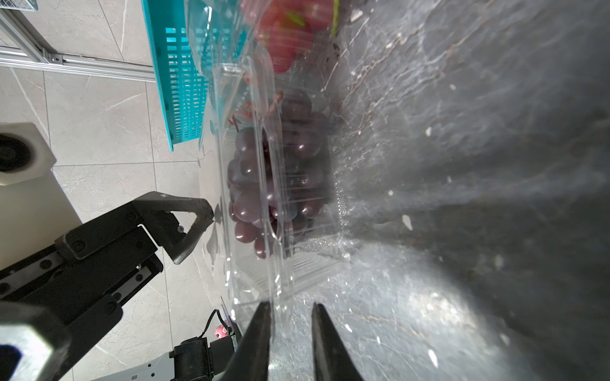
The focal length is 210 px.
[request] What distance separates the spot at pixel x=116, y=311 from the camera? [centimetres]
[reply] around 15.8 centimetres
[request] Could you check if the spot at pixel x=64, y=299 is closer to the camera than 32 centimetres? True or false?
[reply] true
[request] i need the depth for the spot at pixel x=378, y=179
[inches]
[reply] around 4.5 inches
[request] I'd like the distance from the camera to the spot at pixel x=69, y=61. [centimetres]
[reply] around 61.9 centimetres
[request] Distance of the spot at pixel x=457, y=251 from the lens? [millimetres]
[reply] around 83 millimetres
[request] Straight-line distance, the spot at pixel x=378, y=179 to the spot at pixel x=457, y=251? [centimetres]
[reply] around 4.5 centimetres
